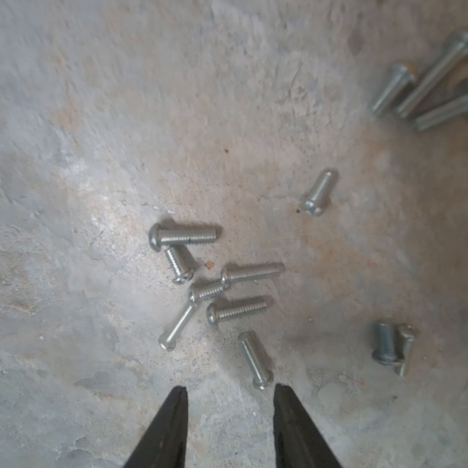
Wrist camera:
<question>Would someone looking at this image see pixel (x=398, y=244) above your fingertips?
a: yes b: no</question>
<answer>a: yes</answer>
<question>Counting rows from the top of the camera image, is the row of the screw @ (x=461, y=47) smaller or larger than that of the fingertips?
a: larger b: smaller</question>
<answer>b: smaller</answer>
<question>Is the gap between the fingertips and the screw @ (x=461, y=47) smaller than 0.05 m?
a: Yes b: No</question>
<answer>b: No</answer>
